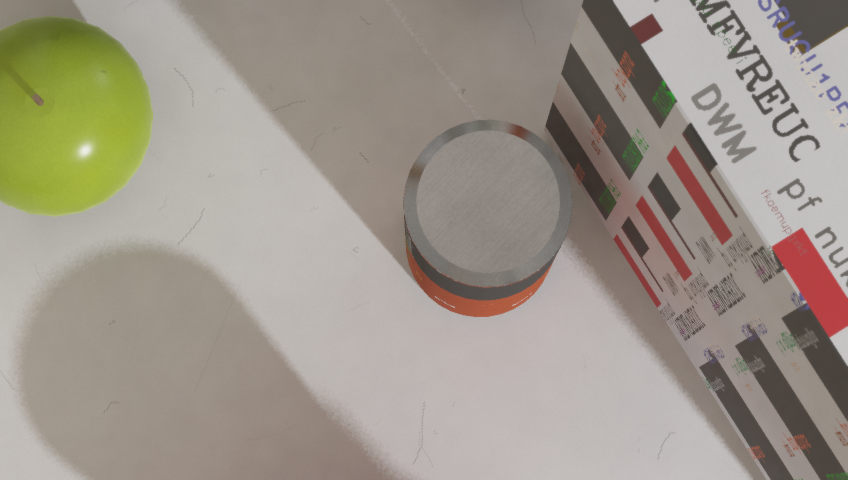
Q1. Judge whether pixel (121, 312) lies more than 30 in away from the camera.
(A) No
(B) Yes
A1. (B)

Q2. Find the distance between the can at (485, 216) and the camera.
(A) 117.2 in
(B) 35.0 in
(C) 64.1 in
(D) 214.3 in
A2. (B)

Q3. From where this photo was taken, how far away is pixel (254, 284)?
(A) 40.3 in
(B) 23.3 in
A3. (A)

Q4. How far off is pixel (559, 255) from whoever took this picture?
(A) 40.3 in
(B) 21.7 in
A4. (A)

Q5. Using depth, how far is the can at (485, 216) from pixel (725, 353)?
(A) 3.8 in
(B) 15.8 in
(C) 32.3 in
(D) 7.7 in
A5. (A)

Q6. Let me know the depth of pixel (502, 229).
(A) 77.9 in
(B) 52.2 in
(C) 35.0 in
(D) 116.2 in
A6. (C)

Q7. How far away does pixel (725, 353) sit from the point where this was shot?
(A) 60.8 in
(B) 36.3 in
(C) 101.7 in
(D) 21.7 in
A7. (B)

